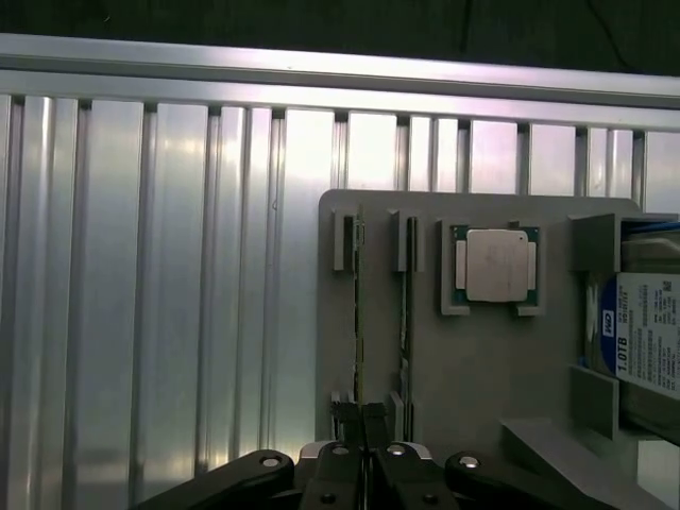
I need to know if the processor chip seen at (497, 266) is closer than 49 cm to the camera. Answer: yes
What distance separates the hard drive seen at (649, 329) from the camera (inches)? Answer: Close to 8.2 in.
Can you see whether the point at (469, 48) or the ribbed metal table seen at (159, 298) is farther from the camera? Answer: The more distant is the point at (469, 48).
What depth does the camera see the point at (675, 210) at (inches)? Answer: Its depth is about 10.9 in.
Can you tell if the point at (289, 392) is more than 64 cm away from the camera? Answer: no
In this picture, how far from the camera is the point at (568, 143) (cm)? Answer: It's roughly 27.4 cm from the lens.
